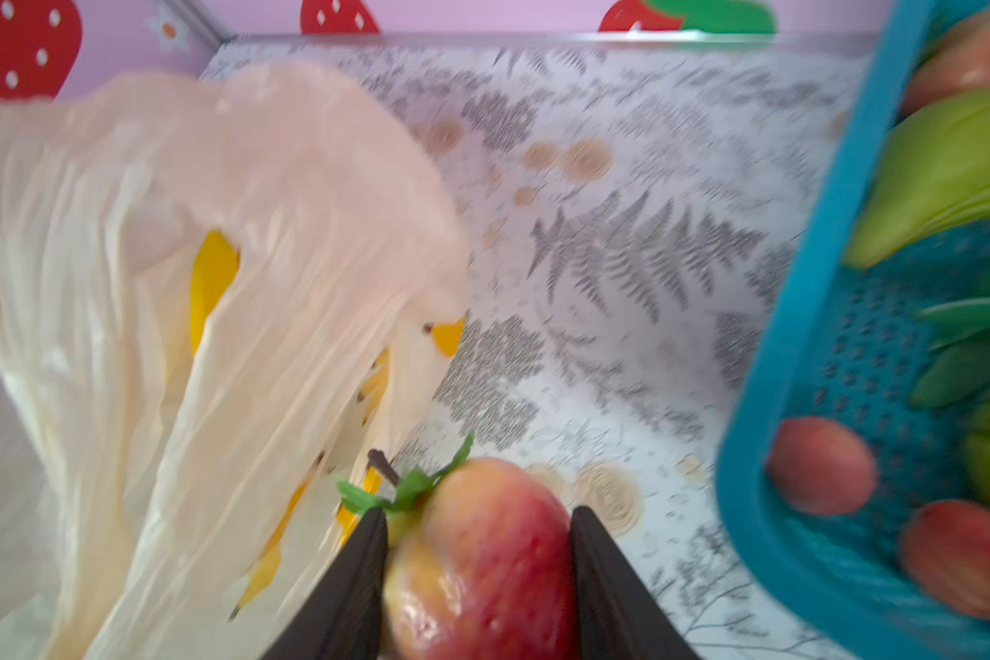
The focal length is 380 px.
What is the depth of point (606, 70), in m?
0.35
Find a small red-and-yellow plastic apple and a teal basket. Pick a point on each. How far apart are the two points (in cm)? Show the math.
Small red-and-yellow plastic apple: pixel (478, 575), depth ≈ 7.2 cm
Teal basket: pixel (843, 358), depth ≈ 21.4 cm
Difference across the image ≈ 20.5 cm
Depth difference = 21.4 - 7.2 = 14.2 cm
Distance = √(difference across the image² + depth difference²) = √(20.5² + 14.2²) = 24.9 cm
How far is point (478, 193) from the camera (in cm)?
34.6
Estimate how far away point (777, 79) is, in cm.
29.0
